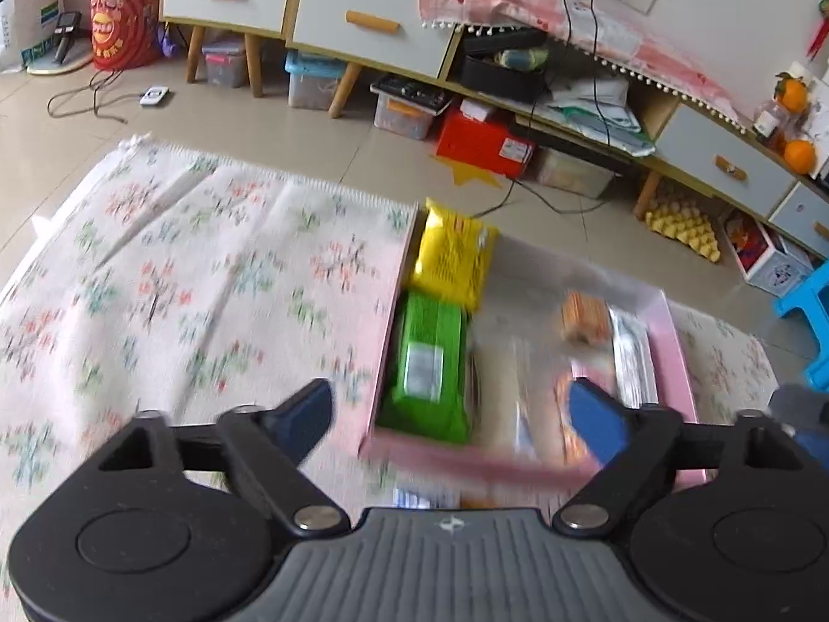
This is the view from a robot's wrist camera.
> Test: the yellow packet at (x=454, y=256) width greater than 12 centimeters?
no
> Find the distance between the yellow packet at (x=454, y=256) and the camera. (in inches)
12.8
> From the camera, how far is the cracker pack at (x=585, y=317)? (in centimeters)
36.8
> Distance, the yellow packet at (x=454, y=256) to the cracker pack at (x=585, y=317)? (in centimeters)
12.8
